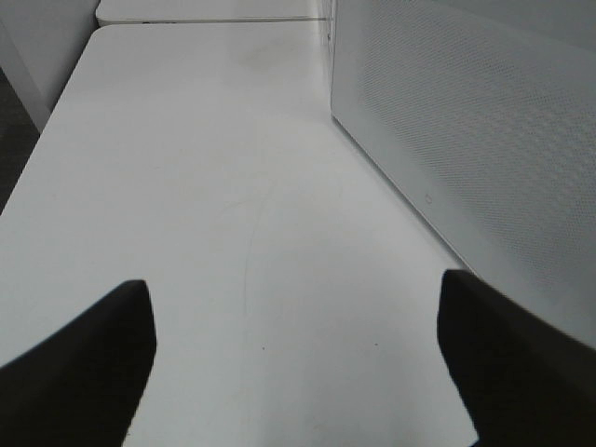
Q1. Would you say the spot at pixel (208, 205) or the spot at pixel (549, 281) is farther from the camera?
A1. spot at pixel (208, 205)

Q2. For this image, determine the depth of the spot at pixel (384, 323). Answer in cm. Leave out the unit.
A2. 37.6

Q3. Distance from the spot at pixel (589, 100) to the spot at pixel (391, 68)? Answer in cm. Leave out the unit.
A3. 18.6

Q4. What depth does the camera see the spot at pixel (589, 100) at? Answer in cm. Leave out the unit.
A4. 26.0

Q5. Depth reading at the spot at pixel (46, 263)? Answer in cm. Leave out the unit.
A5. 41.8

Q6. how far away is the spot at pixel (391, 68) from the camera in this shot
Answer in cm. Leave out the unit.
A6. 41.6

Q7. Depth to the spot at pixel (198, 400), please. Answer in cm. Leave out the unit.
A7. 33.9

